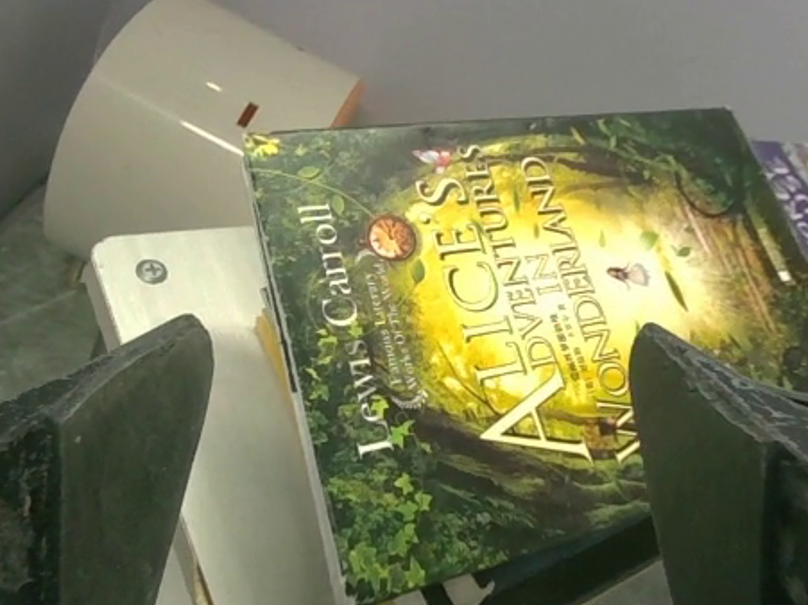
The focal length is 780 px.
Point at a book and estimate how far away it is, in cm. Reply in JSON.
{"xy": [482, 244], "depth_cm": 26.6}
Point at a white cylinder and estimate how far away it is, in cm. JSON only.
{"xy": [197, 79], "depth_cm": 56.2}
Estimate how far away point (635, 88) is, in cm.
66.6
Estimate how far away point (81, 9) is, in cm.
66.0
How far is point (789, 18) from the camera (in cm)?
60.3
